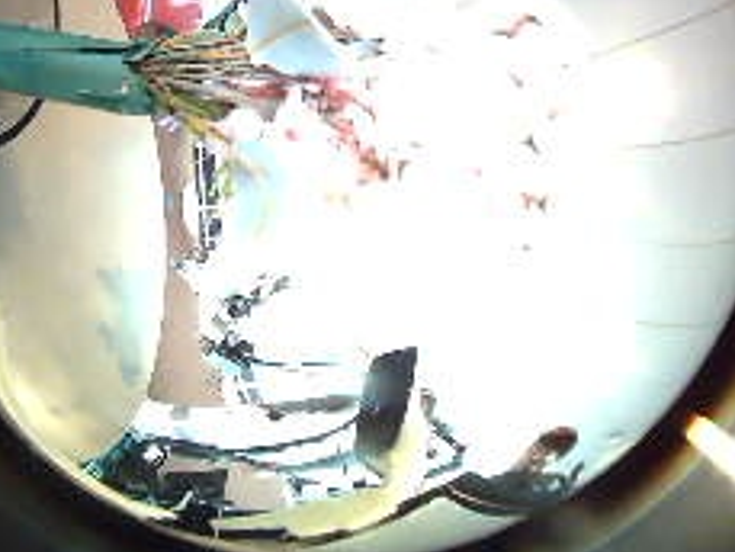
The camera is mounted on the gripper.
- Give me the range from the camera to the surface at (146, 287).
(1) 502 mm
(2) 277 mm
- (1)
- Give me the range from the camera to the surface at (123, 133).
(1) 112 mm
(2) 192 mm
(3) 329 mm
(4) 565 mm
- (3)
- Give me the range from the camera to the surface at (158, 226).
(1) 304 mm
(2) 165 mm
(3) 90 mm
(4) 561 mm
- (4)
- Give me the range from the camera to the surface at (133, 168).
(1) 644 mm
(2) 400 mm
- (2)
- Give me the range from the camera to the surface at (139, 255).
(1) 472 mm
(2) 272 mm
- (1)
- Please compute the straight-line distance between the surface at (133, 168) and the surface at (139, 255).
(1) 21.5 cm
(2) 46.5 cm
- (1)
